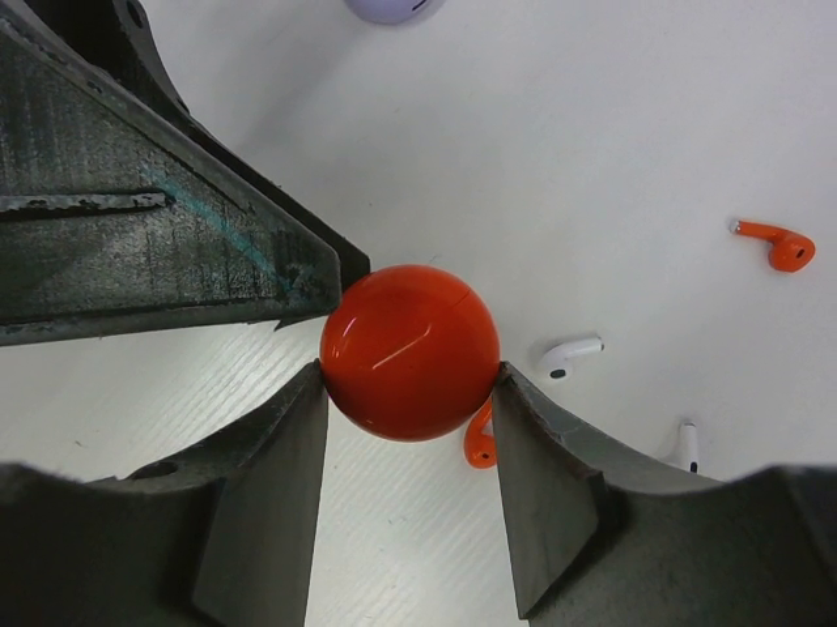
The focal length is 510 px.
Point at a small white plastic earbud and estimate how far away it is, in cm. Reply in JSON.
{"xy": [556, 365], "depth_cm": 21.6}
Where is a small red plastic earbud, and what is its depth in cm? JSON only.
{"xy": [791, 251], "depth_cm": 20.9}
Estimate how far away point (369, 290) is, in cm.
13.2
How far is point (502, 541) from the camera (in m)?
0.222
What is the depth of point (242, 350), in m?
0.236
